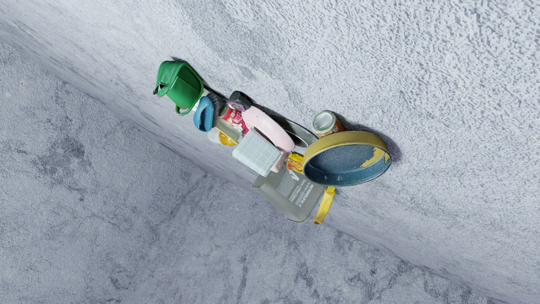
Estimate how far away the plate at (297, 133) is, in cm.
111.4
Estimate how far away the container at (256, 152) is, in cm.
109.7
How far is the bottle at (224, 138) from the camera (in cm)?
148.2
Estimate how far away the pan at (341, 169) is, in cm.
94.2
